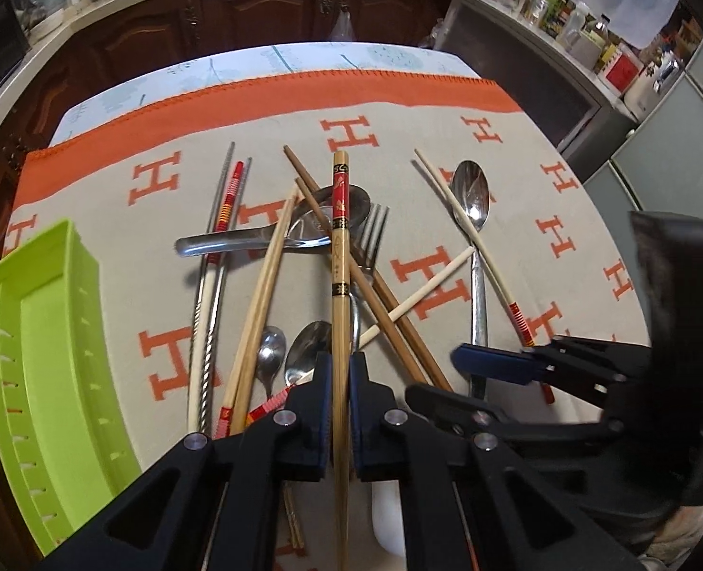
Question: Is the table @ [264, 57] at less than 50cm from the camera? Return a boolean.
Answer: True

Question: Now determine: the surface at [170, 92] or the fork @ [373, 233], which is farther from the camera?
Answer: The surface at [170, 92].

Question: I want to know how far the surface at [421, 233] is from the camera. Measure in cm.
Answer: 21.2cm.

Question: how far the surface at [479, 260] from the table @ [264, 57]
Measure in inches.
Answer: 14.0in.

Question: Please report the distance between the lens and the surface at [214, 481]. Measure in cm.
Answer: 6.0cm.

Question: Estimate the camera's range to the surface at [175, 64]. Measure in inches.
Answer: 19.9in.

